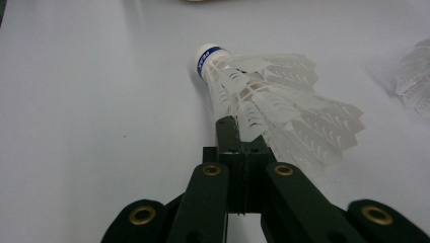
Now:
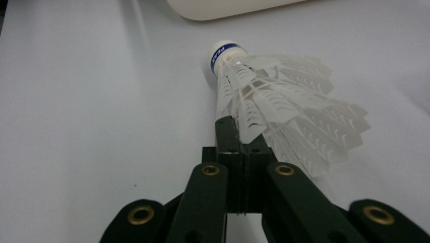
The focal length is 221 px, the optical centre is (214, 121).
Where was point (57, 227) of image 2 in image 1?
[59, 166]
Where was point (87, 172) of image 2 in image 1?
[86, 124]
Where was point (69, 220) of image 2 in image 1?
[70, 161]
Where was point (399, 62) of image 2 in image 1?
[369, 46]
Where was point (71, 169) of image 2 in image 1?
[72, 122]
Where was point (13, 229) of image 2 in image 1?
[23, 165]
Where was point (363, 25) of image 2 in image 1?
[342, 12]
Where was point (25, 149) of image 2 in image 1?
[32, 104]
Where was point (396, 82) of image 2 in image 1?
[363, 63]
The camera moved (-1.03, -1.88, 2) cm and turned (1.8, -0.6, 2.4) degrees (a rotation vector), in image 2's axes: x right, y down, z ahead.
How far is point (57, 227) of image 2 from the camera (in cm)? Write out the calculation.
In image 1: (59, 166)
Lens distortion: small
Corrected for the turn = (59, 166) rotated by (-1.8, 0.6, -2.4) degrees = (63, 179)
Disparity in y = 179 − 227 = -48 px
Pixels from centre = 179 − 121 = 58 px
Depth = (focal length × move down − pixels from centre × move ahead) / disparity = (221 × (-1.88) − 58 × 2) / (-48) = (-415.48 − 116) / (-48) = -531.48 / (-48) = 11.1 cm
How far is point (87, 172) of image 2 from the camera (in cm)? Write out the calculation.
In image 1: (86, 124)
Lens distortion: small
Corrected for the turn = (86, 124) rotated by (-1.8, 0.6, -2.4) degrees = (89, 136)
Disparity in y = 136 − 172 = -36 px
Pixels from centre = 136 − 121 = 15 px
Depth = (focal length × move down − pixels from centre × move ahead) / disparity = (221 × (-1.88) − 15 × 2) / (-36) = (-415.48 − 30) / (-36) = -445.48 / (-36) = 12.4 cm
